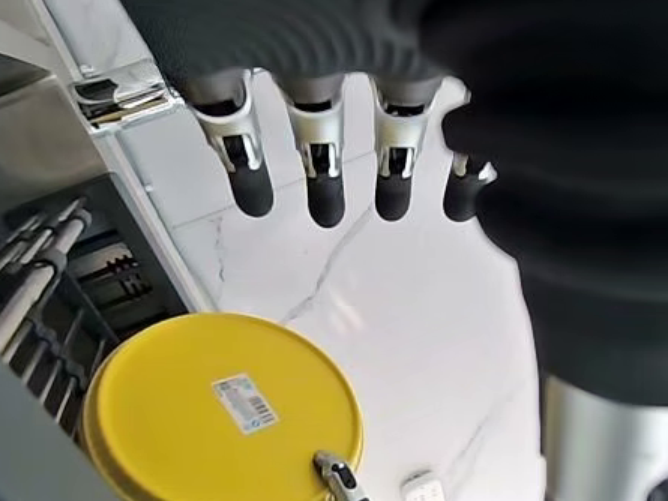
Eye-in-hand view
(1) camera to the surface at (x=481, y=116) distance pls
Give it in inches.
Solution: 2.4
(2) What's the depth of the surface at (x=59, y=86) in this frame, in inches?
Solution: 15.7
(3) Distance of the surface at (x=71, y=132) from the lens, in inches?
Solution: 16.0
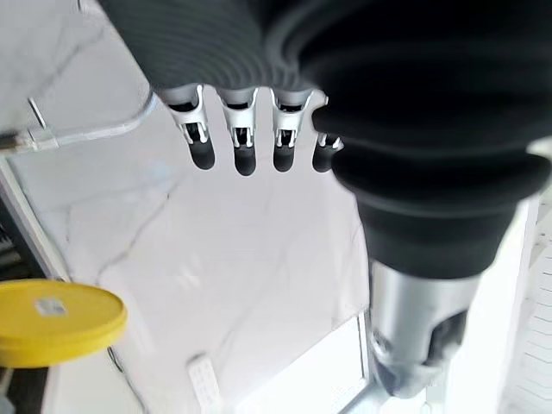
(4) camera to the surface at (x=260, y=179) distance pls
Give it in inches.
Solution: 34.5
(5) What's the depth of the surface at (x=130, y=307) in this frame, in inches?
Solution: 29.1
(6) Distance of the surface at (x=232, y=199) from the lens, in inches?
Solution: 32.9
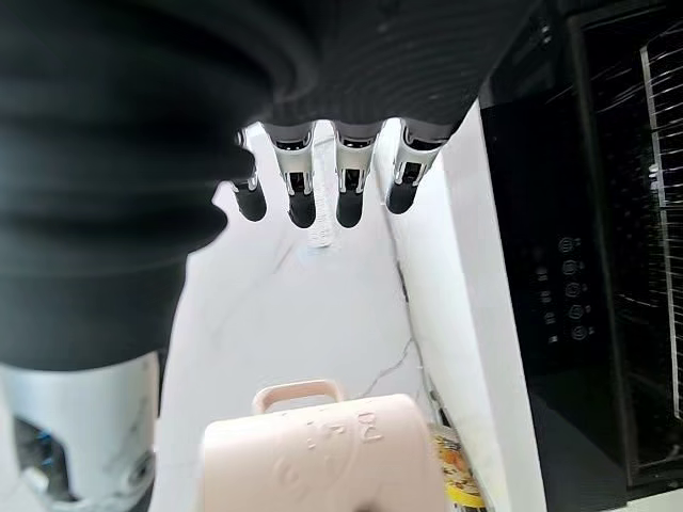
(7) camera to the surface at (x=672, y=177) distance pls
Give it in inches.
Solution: 14.0
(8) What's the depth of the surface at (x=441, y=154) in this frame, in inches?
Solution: 12.9
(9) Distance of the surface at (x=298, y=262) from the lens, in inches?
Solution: 36.6
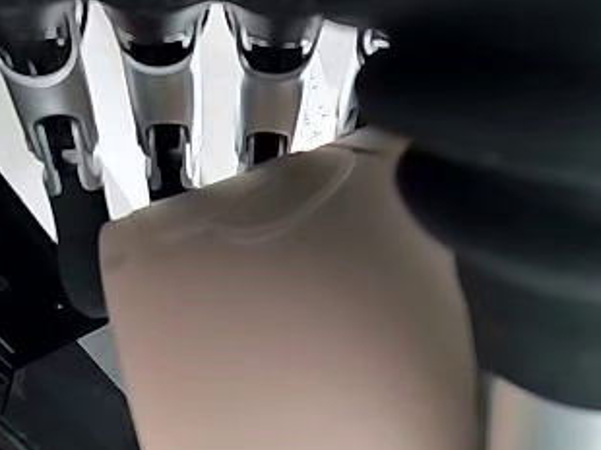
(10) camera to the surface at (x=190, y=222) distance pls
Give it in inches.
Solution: 4.2
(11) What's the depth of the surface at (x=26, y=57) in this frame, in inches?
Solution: 4.9
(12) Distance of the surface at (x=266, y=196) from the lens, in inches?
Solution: 4.2
